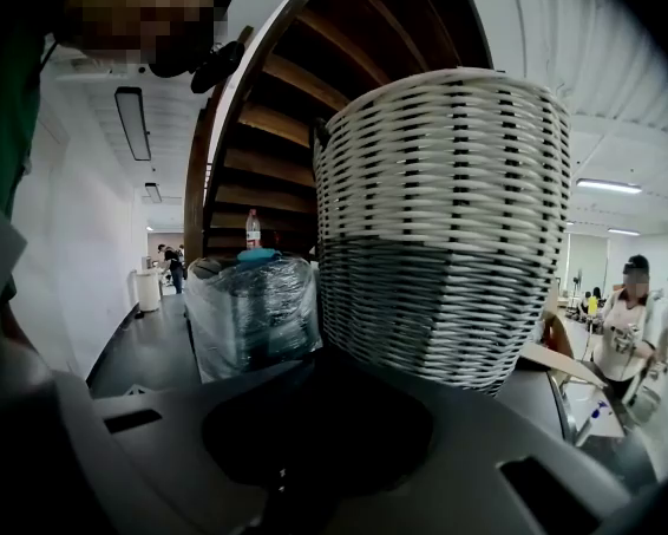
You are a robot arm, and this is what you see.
(1) Find the real distance, not the image one, between point (348, 200) and point (272, 116). Roughly is fine. Tell me briefly.
Solution: That's roughly 1.07m.
(2) Determine the additional camera distance of point (313, 332) over point (438, 230). Roughly is fine. Tell me briefly.
Solution: The gap is 0.73m.
(3) Straight-line distance, point (454, 312) to point (220, 214)? Roughly is fine. Tell me briefly.
Solution: It comes to 1.61m.
